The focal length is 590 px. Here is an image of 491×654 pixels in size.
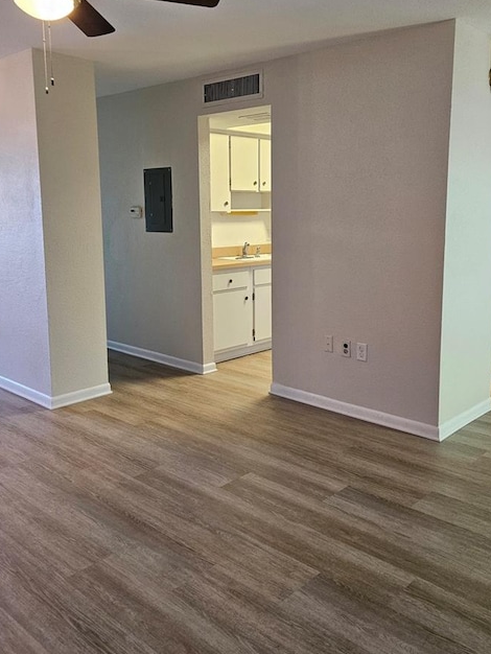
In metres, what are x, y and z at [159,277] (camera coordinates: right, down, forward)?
(-0.78, -0.45, 5.37)

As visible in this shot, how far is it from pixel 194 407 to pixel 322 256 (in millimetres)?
1416

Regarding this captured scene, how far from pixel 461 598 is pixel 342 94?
291 cm

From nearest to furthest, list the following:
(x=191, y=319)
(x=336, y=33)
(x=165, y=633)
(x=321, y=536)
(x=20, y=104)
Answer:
(x=165, y=633) → (x=321, y=536) → (x=336, y=33) → (x=20, y=104) → (x=191, y=319)

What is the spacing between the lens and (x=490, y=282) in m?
3.89

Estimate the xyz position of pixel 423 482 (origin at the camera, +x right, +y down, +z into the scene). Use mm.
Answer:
(931, 807, 3095)

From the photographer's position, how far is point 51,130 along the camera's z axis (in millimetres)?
4027

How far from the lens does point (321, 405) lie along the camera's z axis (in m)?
4.22

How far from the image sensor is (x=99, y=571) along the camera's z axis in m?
2.43

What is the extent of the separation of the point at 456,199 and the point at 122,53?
238 cm

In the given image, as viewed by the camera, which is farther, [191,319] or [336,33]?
[191,319]

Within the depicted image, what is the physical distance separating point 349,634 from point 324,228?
257 cm

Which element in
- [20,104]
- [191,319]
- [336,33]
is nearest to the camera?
[336,33]

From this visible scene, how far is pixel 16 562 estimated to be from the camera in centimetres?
250

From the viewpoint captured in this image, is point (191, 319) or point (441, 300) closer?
point (441, 300)

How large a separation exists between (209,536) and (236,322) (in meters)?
2.98

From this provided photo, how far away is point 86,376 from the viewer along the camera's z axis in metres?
4.51

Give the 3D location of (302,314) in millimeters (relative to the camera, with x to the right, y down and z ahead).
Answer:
(409, -88, 4219)

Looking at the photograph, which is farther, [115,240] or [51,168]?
[115,240]

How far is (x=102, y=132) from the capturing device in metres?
5.68

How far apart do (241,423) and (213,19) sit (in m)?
2.46

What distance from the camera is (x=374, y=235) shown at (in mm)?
3684

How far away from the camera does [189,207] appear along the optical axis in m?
4.95
